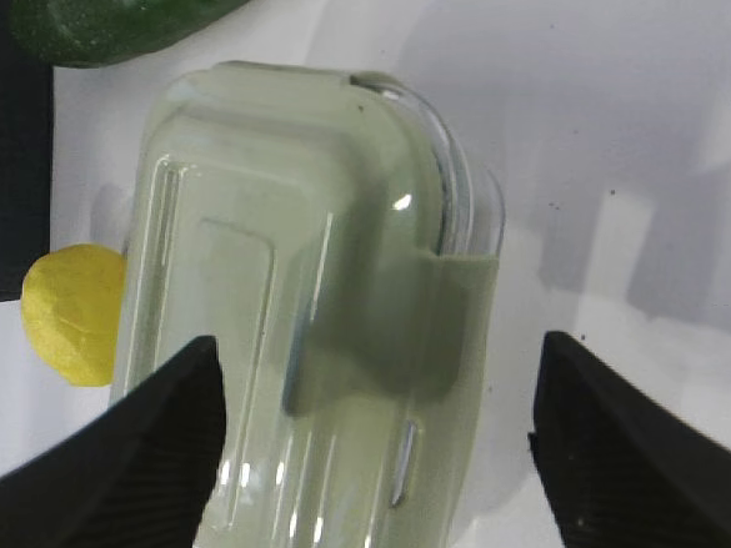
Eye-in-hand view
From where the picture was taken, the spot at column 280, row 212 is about 13.2 cm away.
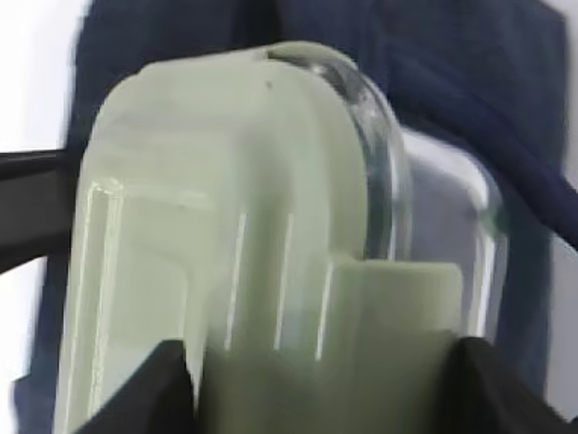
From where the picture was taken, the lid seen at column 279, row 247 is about 10.7 cm away.
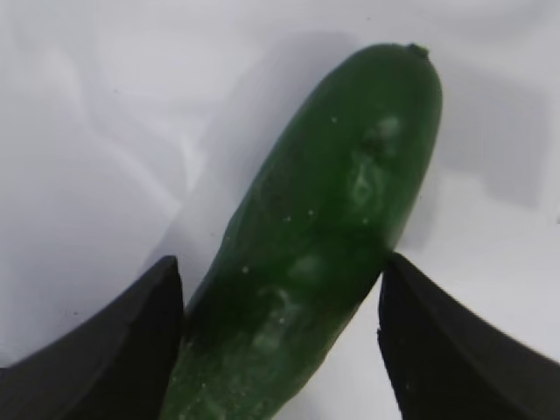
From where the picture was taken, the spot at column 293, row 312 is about 9.8 cm away.
